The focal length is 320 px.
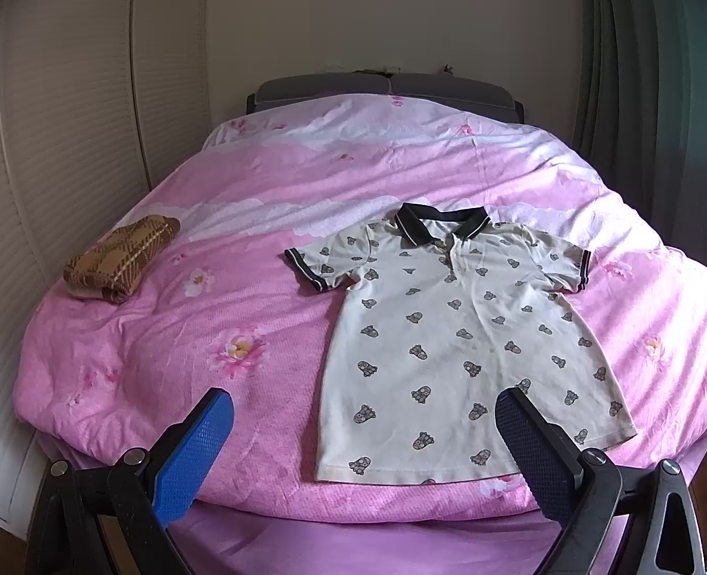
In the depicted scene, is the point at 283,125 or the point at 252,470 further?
the point at 283,125

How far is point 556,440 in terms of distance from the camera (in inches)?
2.63

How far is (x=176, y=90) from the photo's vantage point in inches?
61.80

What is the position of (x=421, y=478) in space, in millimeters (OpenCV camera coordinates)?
(66, 189, 268)

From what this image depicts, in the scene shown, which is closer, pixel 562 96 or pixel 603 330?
pixel 603 330

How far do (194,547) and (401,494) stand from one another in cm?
22.8

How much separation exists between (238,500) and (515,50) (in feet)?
9.351

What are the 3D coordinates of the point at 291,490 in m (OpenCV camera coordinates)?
(-0.062, 0.196, 0.257)

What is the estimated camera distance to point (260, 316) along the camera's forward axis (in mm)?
414

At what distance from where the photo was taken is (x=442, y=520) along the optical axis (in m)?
0.255

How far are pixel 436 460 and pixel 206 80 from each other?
2725mm

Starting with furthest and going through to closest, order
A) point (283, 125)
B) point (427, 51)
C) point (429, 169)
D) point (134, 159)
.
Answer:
point (427, 51)
point (134, 159)
point (283, 125)
point (429, 169)

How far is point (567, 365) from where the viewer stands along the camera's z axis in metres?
0.331

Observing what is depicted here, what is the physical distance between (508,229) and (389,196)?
0.254m

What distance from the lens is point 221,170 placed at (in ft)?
2.604

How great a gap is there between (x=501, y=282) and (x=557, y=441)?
45.2cm

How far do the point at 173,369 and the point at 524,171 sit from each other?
34.04 inches

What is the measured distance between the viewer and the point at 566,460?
0.058 meters

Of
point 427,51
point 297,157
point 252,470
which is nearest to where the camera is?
point 252,470

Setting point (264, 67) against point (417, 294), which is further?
point (264, 67)

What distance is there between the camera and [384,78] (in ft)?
5.953

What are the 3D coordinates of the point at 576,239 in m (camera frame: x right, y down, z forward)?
(0.462, -0.106, 0.534)

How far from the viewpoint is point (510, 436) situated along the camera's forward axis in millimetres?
90
